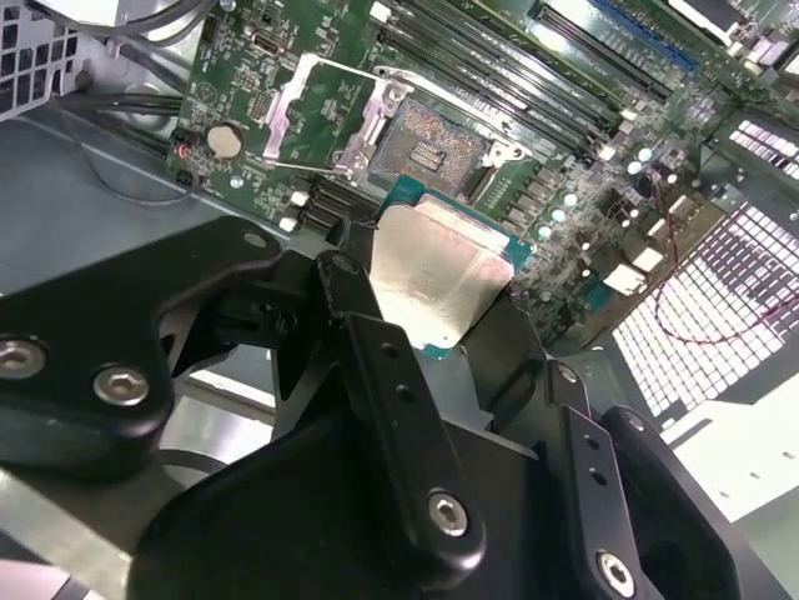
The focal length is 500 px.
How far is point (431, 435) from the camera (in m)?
0.072
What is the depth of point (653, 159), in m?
0.302
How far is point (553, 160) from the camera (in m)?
0.306
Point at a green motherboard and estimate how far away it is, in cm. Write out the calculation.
Position in the image: (564, 118)
Opposite edges: (174, 171), (698, 171)
Apparent span = 698 - 174 = 524 px
True span: about 33.0 cm
Distance from the camera = focal length * true span / apparent span = 500 * 33.0 / 524 = 31.5 cm
